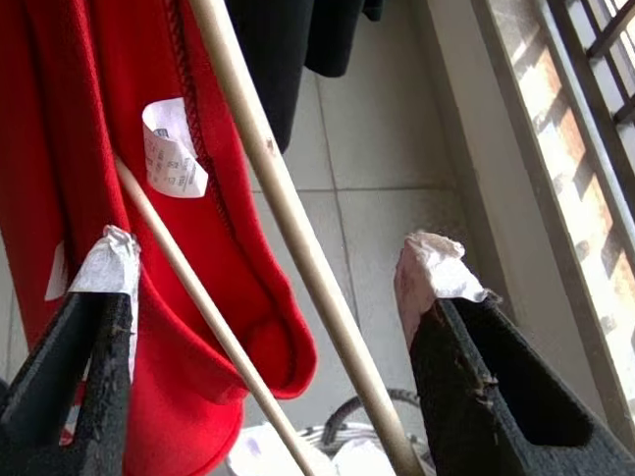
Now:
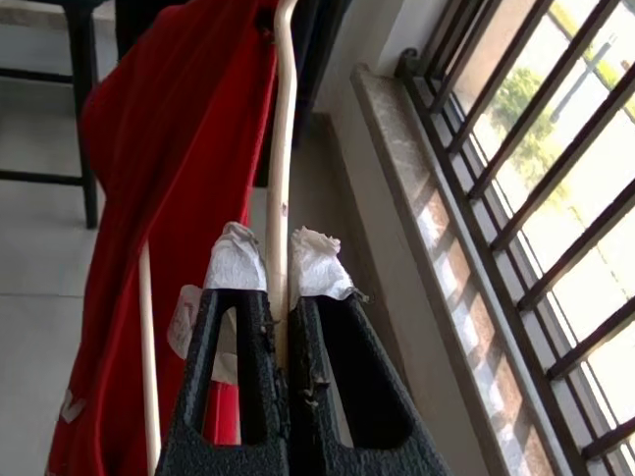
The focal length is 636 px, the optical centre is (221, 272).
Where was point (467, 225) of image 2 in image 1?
[585, 91]
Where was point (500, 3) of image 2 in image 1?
out of view
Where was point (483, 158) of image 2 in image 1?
[611, 4]
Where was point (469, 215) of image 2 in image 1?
[588, 78]
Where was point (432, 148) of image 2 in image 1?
out of view
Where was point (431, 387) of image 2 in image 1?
[530, 284]
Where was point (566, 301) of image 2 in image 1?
out of view
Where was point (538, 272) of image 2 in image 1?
out of view
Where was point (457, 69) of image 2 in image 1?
out of view
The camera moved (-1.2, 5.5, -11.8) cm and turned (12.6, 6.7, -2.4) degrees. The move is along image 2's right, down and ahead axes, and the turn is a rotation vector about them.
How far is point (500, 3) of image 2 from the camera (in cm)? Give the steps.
In image 1: out of view, so can't triangulate
Depth by eye: about 126.7 cm
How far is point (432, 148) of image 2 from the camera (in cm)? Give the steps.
In image 1: out of view, so can't triangulate
Depth by eye: about 135.7 cm
